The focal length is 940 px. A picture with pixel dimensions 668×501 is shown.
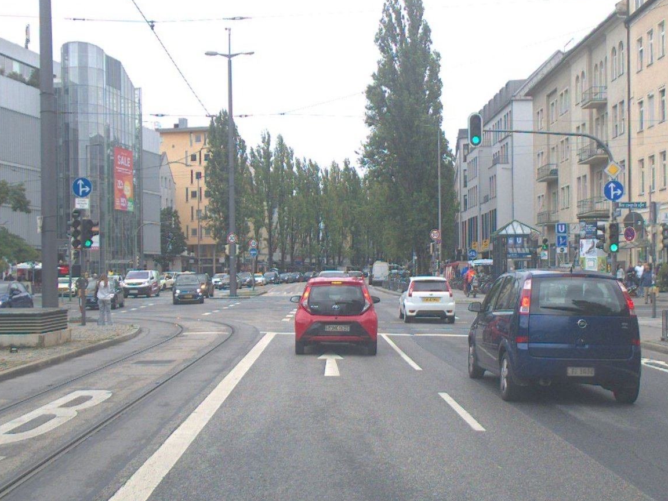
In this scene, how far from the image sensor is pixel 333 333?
1741 cm

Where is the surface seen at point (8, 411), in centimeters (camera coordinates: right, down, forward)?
(-369, 175, 1063)

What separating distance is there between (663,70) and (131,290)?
37808mm

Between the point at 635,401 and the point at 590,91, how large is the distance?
6522 cm

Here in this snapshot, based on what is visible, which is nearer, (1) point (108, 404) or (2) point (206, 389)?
(1) point (108, 404)

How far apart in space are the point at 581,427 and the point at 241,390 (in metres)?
4.44

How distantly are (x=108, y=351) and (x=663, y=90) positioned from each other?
1861 inches

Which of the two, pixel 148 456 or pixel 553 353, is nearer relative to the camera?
pixel 148 456

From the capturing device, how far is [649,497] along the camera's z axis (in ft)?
21.2

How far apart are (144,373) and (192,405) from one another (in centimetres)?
400

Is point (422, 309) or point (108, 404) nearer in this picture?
point (108, 404)

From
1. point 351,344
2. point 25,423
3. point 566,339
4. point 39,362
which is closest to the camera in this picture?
point 25,423

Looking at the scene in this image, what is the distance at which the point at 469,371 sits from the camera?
1515 centimetres

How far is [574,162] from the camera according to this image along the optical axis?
77266 millimetres

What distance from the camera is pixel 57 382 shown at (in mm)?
13486

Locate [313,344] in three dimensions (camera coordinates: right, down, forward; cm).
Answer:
(-39, 171, 1772)

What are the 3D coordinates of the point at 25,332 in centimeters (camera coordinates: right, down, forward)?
(-598, 152, 1817)

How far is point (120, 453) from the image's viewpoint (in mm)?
7926

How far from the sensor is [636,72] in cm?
6194

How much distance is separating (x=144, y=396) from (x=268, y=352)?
22.5 ft

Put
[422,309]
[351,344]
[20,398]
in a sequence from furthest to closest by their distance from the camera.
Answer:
[422,309] → [351,344] → [20,398]

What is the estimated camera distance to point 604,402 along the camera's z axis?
11265mm

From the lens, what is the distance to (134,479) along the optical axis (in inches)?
269
